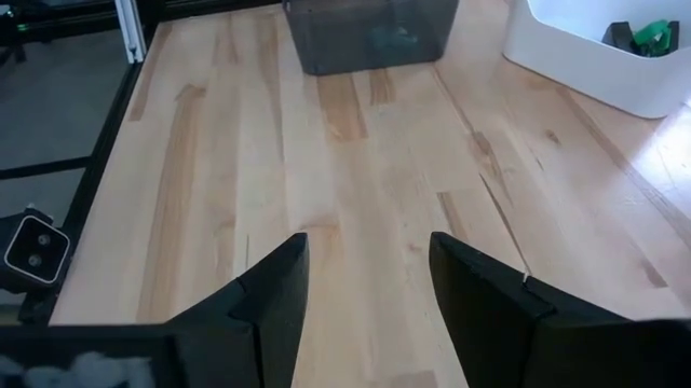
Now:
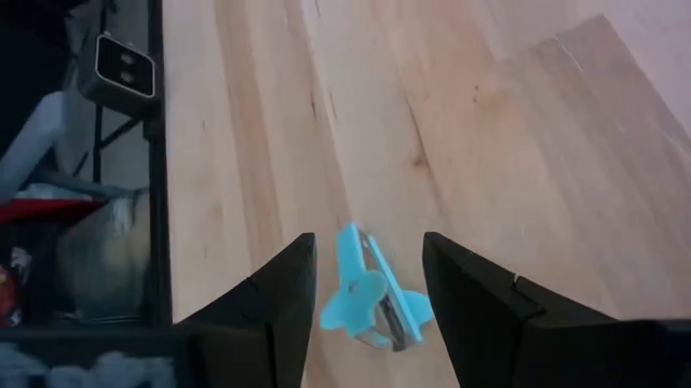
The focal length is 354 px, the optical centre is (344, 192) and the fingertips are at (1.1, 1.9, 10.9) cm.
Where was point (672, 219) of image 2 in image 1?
out of view
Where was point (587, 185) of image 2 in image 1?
out of view
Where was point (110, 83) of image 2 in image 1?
[14, 270]
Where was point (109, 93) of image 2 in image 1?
[9, 278]
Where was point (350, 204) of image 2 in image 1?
out of view
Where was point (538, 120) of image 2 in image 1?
out of view
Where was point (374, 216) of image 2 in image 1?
out of view
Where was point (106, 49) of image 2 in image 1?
[27, 230]
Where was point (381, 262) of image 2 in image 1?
out of view
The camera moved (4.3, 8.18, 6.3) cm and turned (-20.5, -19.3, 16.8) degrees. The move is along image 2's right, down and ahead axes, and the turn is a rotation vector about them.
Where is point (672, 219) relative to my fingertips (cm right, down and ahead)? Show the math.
In image 1: out of view, so can't triangulate
Depth by eye: about 12.0 cm
Right of the camera: about 11.3 cm
Down from the camera: about 0.9 cm
Offset = (right, down, depth) - fingertips = (11.3, 0.9, 12.0) - (1.1, 1.9, 10.9) = (10.2, -1.0, 1.1) cm
Would the fingertips close on that exact spot? no
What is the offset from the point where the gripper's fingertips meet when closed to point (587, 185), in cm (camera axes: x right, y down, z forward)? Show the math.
In image 1: out of view, so can't triangulate
Depth by eye: about 13.4 cm
Right of the camera = (x - centre x) * depth / focal length = (587 - 344) * 13.4 / 354 = 9.2 cm
Down from the camera = (y - centre y) * depth / focal length = (185 - 192) * 13.4 / 354 = -0.3 cm
Offset = (right, down, depth) - fingertips = (9.2, -0.3, 13.4) - (1.1, 1.9, 10.9) = (8.1, -2.2, 2.5) cm
Would the fingertips close on that exact spot? no
